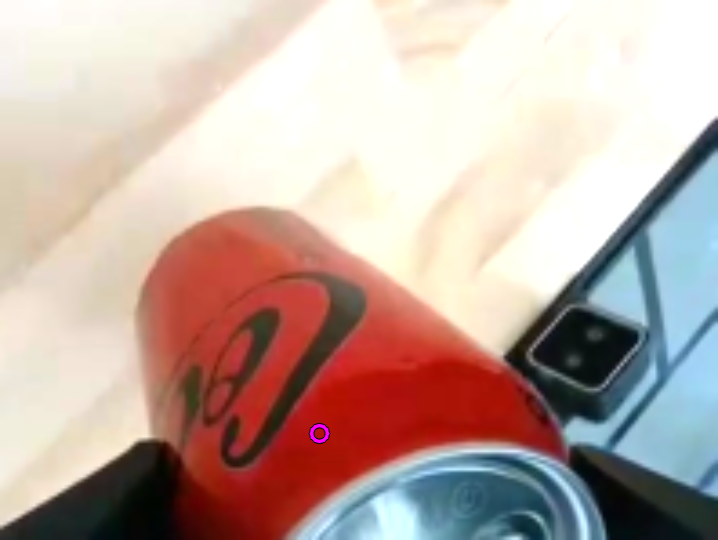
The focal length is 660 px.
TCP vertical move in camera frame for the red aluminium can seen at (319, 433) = up
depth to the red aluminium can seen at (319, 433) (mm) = 82
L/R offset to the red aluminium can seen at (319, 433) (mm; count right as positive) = -11
